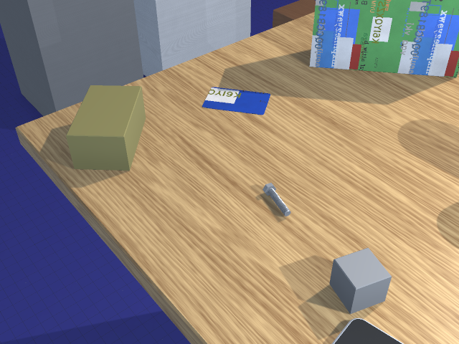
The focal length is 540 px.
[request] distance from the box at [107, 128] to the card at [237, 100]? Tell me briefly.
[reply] roughly 20.6 cm
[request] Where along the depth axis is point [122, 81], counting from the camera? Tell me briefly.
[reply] The depth is 233.0 cm.
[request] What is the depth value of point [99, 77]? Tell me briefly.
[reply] Somewhere near 224.7 cm.
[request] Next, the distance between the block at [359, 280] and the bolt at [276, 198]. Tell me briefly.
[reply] Roughly 14.9 cm in a straight line.
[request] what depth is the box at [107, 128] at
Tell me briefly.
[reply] Somewhere near 61.9 cm.
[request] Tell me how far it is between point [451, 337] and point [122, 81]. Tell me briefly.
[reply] Somewhere around 204.6 cm.
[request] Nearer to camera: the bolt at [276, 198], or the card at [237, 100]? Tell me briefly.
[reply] The bolt sits closer.
